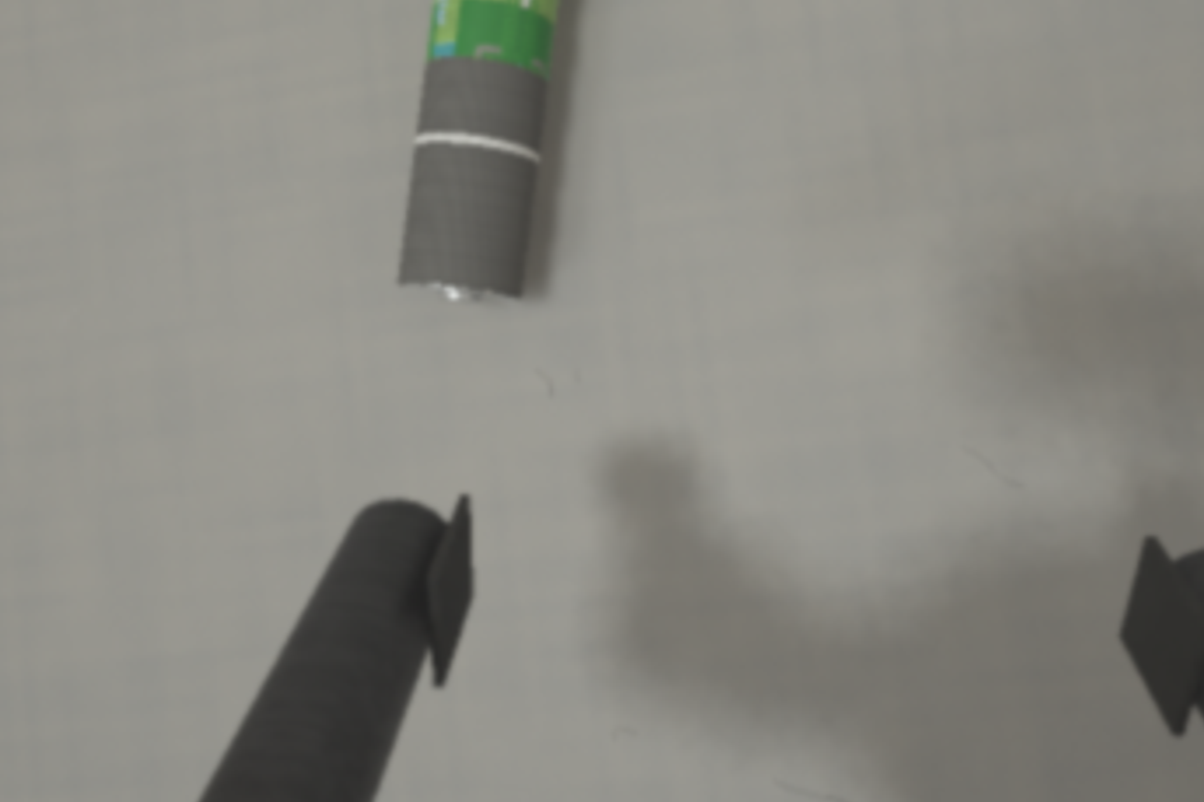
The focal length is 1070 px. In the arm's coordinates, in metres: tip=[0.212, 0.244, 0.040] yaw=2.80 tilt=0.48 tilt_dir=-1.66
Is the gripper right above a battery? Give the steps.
Battery: pixel (484, 85)
Spot straight below the gripper: (805, 508)
Offset right in the picture ≈ -0.054 m
Offset up in the picture ≈ 0.066 m
Picture right, in the arm's axes = (cos(yaw), sin(yaw)) = (cos(2.80), sin(2.80)) = (-0.942, 0.335)
Picture up, in the arm's axes = (-sin(yaw), cos(yaw)) = (-0.335, -0.942)
Move = offset right * picture right + offset up * picture up = -0.054 * (-0.942, 0.335) + 0.066 * (-0.335, -0.942) = (0.029, -0.080) m
Target = tip + move = (0.212, 0.244) + (0.029, -0.080) = (0.241, 0.164) m
Length of the move = sqrt(0.029^2 + (-0.080)^2) = 0.085 m
Lined up (within 0.02 m)? 0.085 >= 0.02, so no
